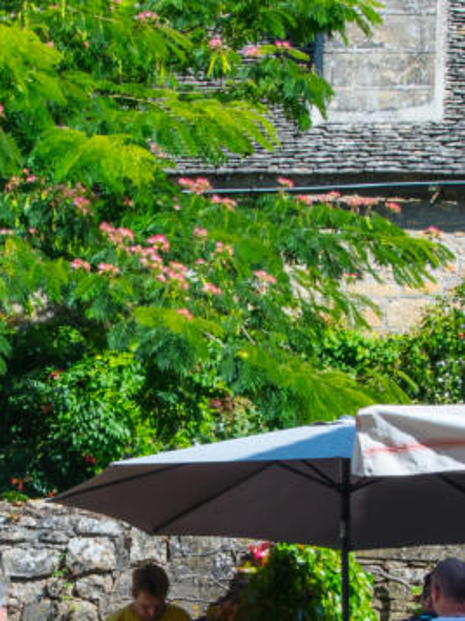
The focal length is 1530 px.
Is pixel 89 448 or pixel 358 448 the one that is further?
pixel 89 448

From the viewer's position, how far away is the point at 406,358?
611 inches

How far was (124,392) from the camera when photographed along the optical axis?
12.6 m

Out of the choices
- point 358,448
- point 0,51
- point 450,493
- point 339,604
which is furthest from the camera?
point 0,51

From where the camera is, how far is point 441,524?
7.76 m

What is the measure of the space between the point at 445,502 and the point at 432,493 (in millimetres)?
82

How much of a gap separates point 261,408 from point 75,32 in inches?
135

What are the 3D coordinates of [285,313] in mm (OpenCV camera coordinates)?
(445, 25, 12965)

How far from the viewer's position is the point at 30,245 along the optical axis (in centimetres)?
1152

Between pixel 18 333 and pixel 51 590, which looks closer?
pixel 51 590

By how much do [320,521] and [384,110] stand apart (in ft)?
30.7

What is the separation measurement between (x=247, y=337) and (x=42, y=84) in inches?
95.8

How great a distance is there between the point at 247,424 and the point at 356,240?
1724 mm

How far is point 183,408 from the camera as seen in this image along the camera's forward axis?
1254 centimetres

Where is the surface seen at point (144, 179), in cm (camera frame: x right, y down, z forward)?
(-64, -95, 1121)

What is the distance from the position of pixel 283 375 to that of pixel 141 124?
7.26ft

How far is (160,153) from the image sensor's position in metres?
13.8

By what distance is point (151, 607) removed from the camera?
787 cm

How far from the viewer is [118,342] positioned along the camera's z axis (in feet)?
36.3

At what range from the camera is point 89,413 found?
12621 mm

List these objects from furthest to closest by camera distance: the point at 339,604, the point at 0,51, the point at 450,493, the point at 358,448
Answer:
the point at 0,51, the point at 339,604, the point at 450,493, the point at 358,448

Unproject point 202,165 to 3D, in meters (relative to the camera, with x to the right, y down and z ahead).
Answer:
(-0.33, -1.54, 16.46)

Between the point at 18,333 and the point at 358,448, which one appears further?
the point at 18,333
